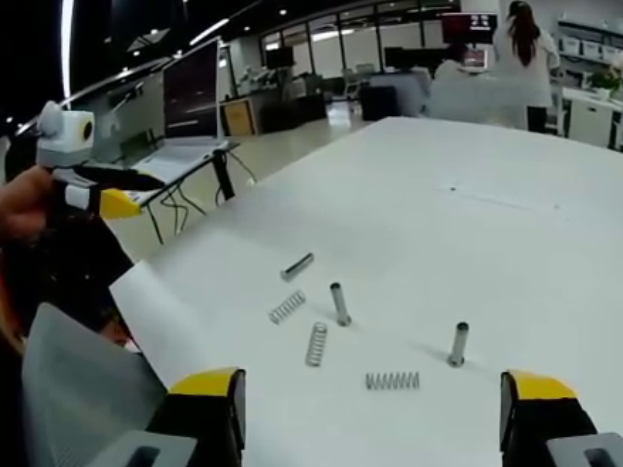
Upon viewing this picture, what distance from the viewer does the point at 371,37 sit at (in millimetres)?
5045

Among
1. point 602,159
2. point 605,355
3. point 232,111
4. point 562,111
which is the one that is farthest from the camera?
point 232,111

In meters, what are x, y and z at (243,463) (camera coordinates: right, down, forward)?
(-0.075, 0.211, 0.217)

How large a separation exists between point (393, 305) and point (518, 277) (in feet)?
0.570

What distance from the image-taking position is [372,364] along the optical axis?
28.4cm

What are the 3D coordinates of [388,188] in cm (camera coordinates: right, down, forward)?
(15.9, -9.7, 61.2)

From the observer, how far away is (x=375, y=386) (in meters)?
0.259

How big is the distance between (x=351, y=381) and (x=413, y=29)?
6.310m

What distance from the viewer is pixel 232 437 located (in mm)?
66

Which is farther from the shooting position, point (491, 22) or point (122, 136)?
point (122, 136)

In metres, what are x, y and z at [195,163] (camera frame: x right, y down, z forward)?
(-0.249, -0.145, 0.590)

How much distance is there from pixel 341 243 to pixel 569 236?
0.385 m

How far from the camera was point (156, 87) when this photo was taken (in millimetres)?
5072

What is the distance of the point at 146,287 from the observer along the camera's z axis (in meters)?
0.504

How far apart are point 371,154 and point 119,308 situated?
28.95 inches

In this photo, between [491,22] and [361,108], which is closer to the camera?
[491,22]

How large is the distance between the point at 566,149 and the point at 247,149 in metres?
4.344

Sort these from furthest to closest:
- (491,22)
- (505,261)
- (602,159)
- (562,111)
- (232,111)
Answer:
1. (232,111)
2. (491,22)
3. (562,111)
4. (602,159)
5. (505,261)

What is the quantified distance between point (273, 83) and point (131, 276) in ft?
17.774

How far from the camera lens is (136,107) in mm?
4899

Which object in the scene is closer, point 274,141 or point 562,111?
point 562,111

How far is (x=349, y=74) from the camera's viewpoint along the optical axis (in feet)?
16.997

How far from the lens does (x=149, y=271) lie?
1.796 feet
